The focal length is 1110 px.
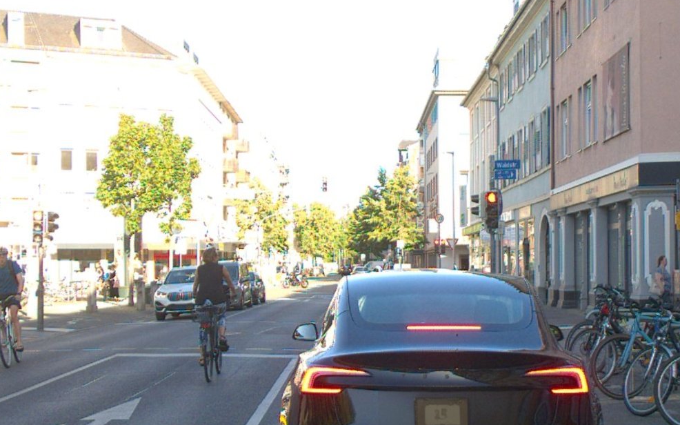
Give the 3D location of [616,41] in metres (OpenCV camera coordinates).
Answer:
(7.45, -4.40, 29.80)

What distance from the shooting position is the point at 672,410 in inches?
395

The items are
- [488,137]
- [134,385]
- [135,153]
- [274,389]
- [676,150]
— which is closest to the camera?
[274,389]

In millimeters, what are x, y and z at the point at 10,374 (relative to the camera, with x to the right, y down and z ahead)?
(-4855, 2284, 16653)

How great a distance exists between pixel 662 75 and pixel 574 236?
10.8 meters

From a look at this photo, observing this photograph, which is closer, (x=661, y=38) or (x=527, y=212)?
(x=661, y=38)

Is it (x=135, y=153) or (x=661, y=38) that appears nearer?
(x=661, y=38)

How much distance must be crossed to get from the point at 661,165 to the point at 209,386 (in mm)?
16122

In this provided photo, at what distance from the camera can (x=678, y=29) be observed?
26.9m

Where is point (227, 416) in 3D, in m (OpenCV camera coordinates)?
(-1.13, 1.95, 11.19)

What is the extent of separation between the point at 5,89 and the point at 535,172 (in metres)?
49.9

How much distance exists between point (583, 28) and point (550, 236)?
7823mm

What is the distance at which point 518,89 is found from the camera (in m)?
48.2

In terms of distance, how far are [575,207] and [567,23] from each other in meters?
6.53

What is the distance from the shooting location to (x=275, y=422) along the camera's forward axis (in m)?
10.7

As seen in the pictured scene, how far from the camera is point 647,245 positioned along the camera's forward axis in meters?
26.9

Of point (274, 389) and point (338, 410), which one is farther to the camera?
point (274, 389)

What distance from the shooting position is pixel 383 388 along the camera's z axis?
5.66 meters

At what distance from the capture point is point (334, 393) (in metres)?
5.88

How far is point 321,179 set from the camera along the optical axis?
64.9 m

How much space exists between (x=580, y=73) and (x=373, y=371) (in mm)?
30171

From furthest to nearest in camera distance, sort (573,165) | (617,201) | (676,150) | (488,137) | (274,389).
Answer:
1. (488,137)
2. (573,165)
3. (617,201)
4. (676,150)
5. (274,389)

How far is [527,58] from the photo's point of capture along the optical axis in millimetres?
45321
